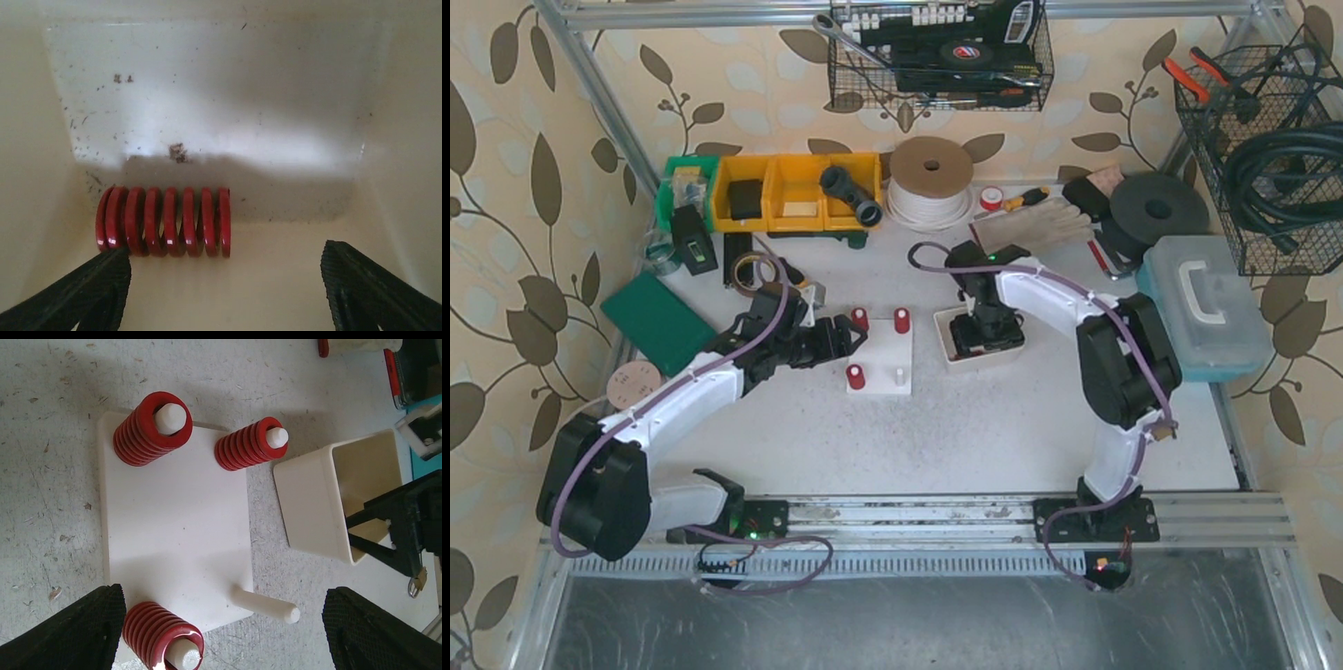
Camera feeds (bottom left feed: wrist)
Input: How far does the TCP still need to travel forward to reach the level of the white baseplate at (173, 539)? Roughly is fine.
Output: Looks like 10 centimetres.
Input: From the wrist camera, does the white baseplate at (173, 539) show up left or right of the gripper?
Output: It's left for the white baseplate at (173, 539).
